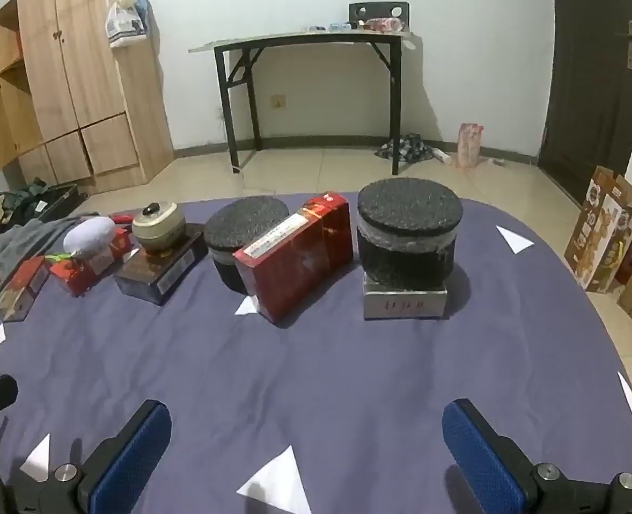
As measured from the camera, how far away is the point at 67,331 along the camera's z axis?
22.4cm

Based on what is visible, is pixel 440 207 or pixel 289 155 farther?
pixel 289 155

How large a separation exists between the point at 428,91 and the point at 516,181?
0.655 metres

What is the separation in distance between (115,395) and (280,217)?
0.561ft

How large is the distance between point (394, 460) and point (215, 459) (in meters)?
0.095

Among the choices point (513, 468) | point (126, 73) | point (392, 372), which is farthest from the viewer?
point (126, 73)

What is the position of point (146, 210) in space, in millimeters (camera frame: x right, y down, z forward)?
(-141, -44, 248)

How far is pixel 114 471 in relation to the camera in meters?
0.057

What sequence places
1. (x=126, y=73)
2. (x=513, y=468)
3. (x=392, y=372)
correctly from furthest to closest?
(x=126, y=73) → (x=392, y=372) → (x=513, y=468)

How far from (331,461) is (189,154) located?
6.840 feet

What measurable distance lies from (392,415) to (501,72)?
1.931 m

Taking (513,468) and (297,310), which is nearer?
(513,468)

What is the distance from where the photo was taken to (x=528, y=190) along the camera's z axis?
1.322 meters

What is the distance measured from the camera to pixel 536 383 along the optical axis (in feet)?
0.512

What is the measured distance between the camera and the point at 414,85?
5.000 ft

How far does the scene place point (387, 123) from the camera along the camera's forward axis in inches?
67.05

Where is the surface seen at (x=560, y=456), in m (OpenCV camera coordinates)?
(0.141, 0.102, 0.118)

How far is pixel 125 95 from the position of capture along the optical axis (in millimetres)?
1348

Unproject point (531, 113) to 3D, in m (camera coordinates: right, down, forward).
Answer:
(1.239, -0.899, 1.460)

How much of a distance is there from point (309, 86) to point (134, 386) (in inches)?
70.03

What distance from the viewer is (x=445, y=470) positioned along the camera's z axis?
0.421ft

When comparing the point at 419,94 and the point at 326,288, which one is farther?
the point at 419,94

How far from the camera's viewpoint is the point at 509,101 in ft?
4.787
